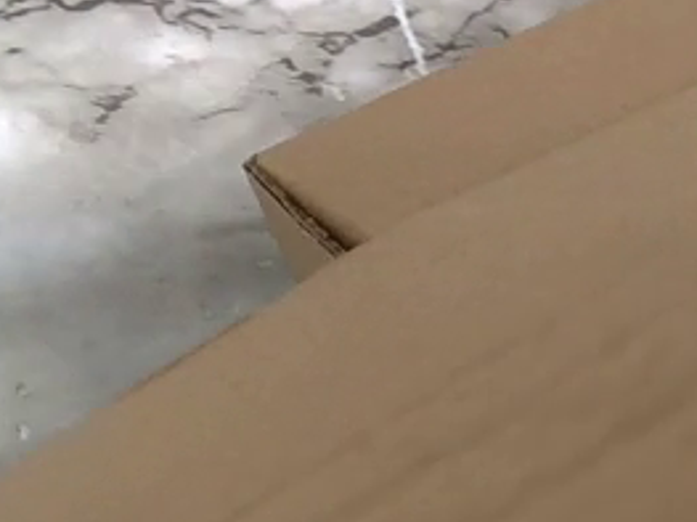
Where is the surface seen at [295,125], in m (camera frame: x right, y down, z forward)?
(-0.009, -0.024, 0.187)

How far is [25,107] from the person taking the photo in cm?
16.9

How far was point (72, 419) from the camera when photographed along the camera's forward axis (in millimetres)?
172

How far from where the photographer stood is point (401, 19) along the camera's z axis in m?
0.196

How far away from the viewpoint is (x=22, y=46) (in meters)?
0.169

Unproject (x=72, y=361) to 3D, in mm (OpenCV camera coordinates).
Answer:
(-43, 16, 172)

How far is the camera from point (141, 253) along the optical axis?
6.94 inches

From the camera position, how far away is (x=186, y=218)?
179 mm

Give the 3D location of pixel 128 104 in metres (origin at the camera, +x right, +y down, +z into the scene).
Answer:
(-0.035, -0.025, 0.175)

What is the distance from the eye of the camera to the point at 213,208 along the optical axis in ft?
0.594

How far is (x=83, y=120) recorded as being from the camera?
0.565ft

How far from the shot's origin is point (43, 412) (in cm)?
17.0
